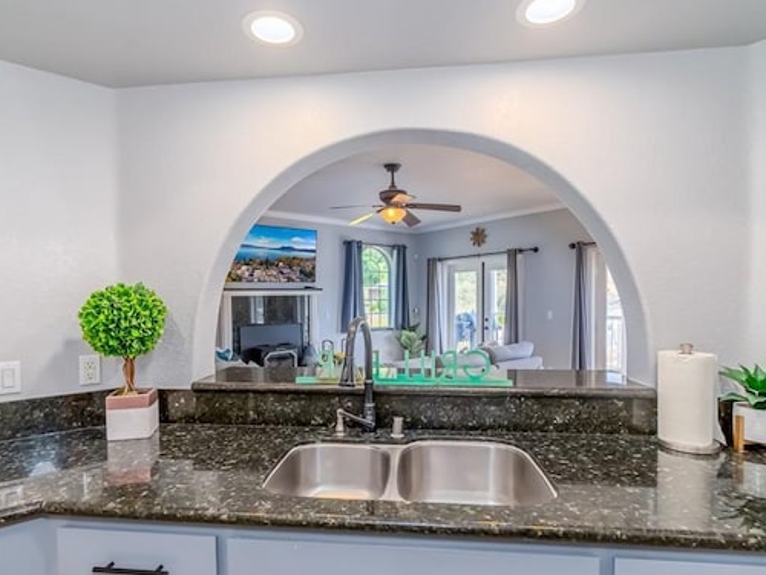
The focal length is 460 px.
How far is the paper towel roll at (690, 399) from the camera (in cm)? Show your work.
Opposite edges: (688, 344), (690, 453)
True span ≈ 34.4 cm
Span in pixels = sqrt((690 - 688)^2 + (453 - 344)^2) = 109 px
Depth = focal length * true span / span in pixels = 460 * 34.4 / 109 = 145.2 cm
